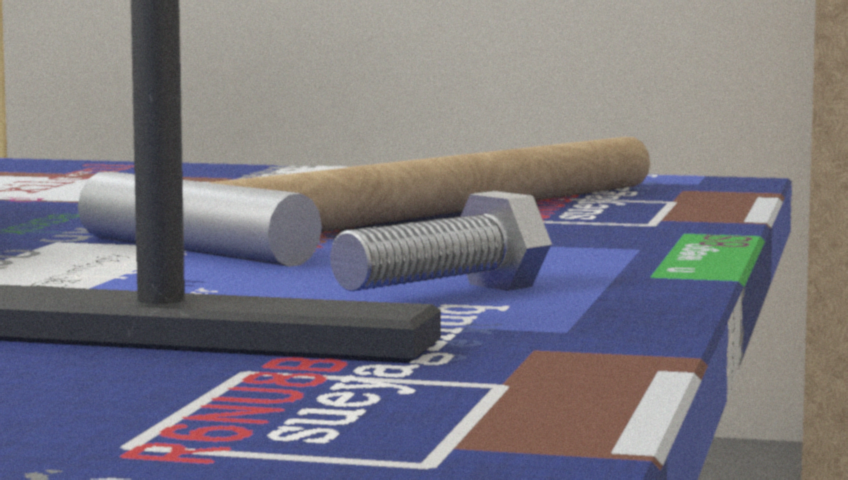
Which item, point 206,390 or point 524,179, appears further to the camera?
point 524,179

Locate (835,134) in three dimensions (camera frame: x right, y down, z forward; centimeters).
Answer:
(57.0, -14.6, 260.7)

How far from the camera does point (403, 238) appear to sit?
599 mm

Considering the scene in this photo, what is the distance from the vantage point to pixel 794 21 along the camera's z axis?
9.464 feet

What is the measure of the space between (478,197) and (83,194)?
18.7 cm

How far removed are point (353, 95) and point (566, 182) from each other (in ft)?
7.220

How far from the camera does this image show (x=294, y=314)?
0.522 m

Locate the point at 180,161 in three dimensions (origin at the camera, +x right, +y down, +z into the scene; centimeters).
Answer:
(-7.0, -2.2, 53.8)

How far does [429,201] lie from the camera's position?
800mm

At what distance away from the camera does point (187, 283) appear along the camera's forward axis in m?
0.646

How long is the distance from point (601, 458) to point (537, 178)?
0.444m

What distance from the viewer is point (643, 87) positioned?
9.675 ft

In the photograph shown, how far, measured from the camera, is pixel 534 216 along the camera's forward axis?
63.1 cm

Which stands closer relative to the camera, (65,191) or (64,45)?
(65,191)

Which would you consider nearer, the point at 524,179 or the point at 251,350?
the point at 251,350

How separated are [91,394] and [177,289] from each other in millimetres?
69

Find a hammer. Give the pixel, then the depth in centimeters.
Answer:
(359, 196), 76.7 centimeters

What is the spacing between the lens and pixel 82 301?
54.3cm
